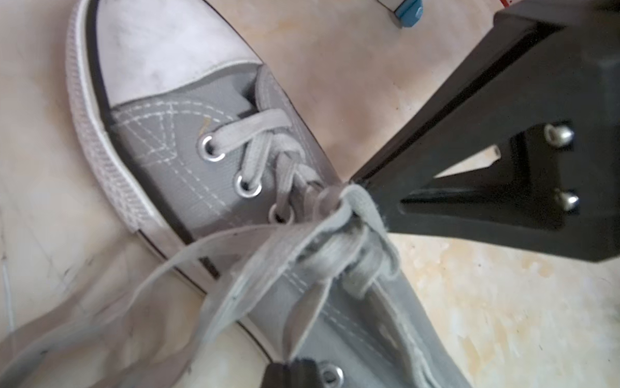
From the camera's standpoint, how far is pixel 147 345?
0.119m

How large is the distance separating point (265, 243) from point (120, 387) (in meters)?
0.068

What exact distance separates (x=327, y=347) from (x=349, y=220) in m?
0.038

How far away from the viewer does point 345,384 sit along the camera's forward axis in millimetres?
110

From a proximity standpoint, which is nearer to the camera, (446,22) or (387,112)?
(387,112)

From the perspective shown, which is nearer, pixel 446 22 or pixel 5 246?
pixel 5 246

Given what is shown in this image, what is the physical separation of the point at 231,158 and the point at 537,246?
10.9 cm

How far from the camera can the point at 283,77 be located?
203 millimetres

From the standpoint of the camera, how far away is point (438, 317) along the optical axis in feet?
0.676

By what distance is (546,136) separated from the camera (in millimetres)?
108

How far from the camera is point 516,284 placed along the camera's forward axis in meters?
0.265

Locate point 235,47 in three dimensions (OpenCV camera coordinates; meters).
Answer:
(-0.030, -0.055, 0.136)

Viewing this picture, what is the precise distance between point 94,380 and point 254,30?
0.585 feet

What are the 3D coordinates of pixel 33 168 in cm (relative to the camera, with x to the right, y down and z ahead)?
(-9.7, -0.9, 11.6)

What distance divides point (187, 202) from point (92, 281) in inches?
1.72

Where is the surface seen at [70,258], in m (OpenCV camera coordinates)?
(-0.082, 0.020, 0.114)

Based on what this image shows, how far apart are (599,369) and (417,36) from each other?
0.290 m

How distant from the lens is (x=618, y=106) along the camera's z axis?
9.6cm

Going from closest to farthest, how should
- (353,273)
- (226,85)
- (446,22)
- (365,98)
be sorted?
(353,273) → (226,85) → (365,98) → (446,22)

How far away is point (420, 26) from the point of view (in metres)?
0.328

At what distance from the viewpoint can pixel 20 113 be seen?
12.0cm

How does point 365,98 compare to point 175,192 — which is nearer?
point 175,192

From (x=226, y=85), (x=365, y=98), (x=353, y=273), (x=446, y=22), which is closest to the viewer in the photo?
(x=353, y=273)
